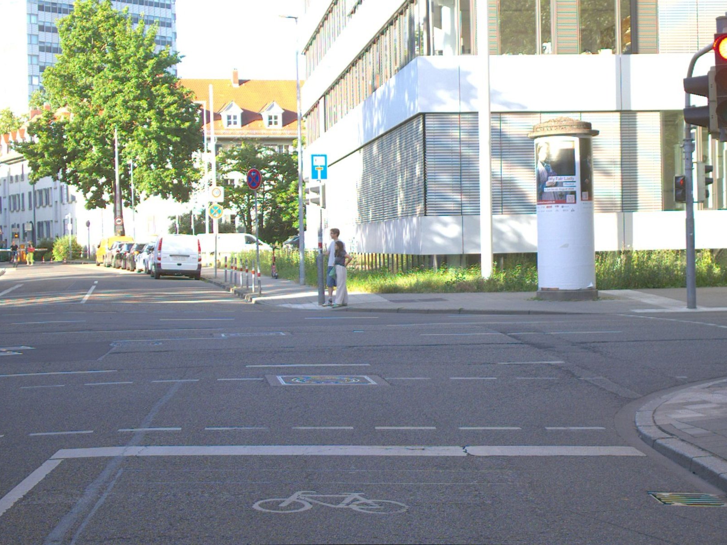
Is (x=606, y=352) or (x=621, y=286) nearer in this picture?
(x=606, y=352)

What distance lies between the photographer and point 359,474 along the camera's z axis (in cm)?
1034

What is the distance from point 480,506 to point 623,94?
39460 mm

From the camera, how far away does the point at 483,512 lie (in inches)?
359

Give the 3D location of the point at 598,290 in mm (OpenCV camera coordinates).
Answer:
(5444, 422, 36099)

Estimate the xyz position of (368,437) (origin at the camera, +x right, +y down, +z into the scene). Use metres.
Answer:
(0.04, 1.30, 12.33)

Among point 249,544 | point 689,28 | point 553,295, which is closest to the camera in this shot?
point 249,544

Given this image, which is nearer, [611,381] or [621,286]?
[611,381]

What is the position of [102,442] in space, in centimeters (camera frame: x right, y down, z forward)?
(-201, 130, 1200)

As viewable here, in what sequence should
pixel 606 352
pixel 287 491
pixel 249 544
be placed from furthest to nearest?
pixel 606 352 > pixel 287 491 > pixel 249 544

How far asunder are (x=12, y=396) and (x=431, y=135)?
33.2 m

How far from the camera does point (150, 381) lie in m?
16.9

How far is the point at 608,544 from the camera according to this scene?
26.7 feet

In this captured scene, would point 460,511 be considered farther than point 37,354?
No

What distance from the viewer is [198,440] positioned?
12.0m

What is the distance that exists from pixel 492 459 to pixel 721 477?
172cm

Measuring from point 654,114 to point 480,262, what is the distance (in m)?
6.98

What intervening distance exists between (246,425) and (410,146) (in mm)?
40640

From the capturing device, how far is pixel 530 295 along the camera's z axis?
38.1 meters

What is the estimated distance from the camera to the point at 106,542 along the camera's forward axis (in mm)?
8054

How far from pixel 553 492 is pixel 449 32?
42.6 m

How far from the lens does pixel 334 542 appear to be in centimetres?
811

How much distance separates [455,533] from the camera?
8.44 metres
